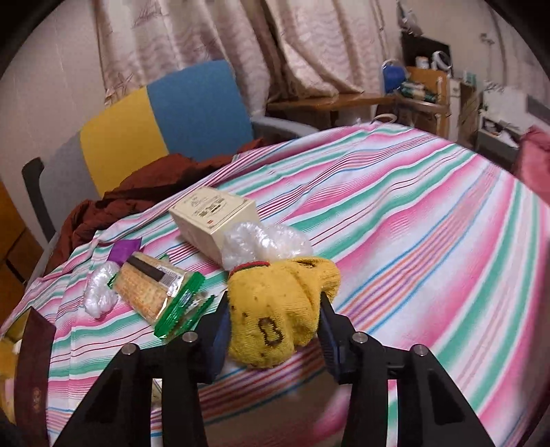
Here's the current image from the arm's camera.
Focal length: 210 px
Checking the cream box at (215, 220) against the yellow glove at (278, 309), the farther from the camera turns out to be the cream box.
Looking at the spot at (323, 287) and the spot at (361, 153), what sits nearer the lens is the spot at (323, 287).
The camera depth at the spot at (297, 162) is 33.9 centimeters.
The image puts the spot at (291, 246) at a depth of 15.3 centimeters.
